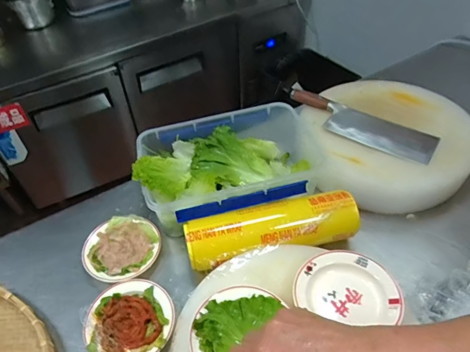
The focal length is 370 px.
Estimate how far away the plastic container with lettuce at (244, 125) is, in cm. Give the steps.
Endpoints: (142, 193), (313, 137)
Actual size ≈ 41.7 cm
Apparent size = √((313 − 142)² + (193 − 137)²) = 180 px
Depth = focal length × actual size ÷ apparent size = 370 × 41.7 ÷ 180 = 85.7 cm
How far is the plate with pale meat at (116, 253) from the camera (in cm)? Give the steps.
Endpoints: (82, 248), (160, 247)
Actual size ≈ 16.1 cm
Apparent size = √((160 − 82)² + (248 − 247)²) = 78 px
Depth = focal length × actual size ÷ apparent size = 370 × 16.1 ÷ 78 = 76.4 cm
